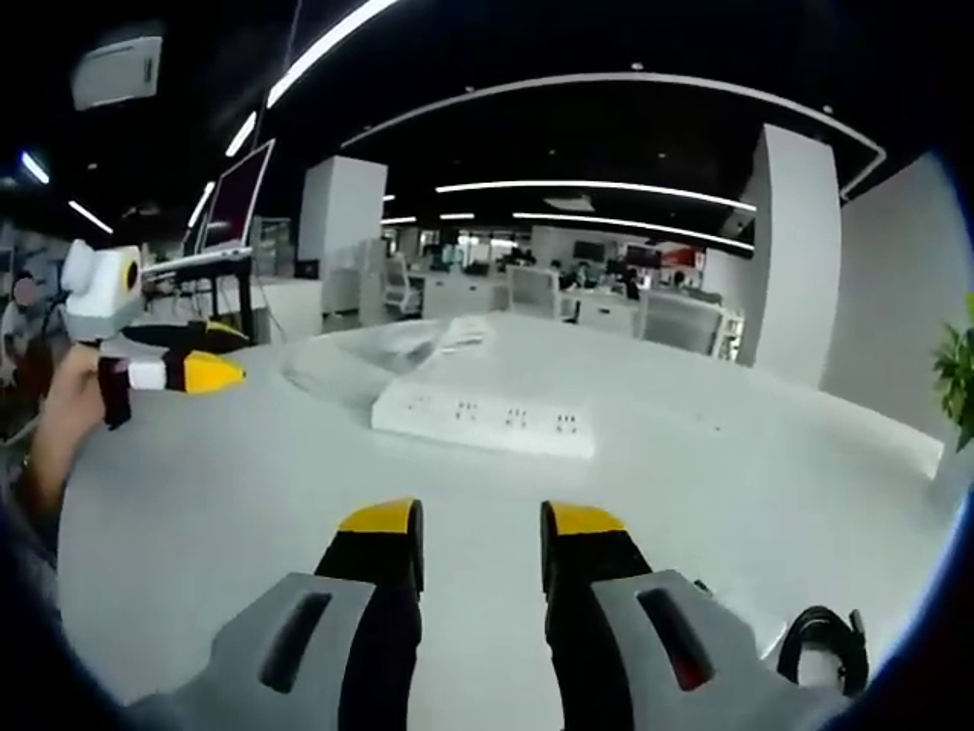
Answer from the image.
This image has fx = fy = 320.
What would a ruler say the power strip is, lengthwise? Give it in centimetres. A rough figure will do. 20
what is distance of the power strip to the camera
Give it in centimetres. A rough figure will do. 29
